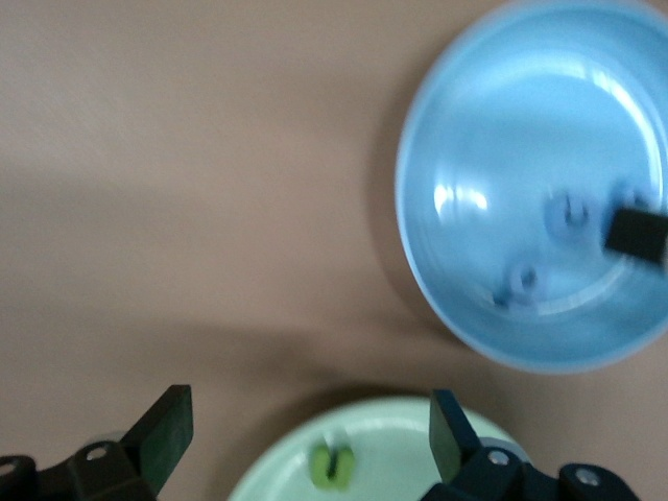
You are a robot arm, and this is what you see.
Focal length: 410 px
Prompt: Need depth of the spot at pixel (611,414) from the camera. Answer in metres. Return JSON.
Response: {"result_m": 0.260}

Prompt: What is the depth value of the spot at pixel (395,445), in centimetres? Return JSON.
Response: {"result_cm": 23.4}

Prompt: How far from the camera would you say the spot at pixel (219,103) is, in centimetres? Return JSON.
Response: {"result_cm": 20.5}

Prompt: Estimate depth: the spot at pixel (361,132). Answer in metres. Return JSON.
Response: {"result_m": 0.217}

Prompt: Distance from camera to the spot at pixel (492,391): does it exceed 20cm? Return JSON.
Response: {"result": true}

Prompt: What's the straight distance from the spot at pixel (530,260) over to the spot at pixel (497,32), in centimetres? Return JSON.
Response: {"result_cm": 12.4}

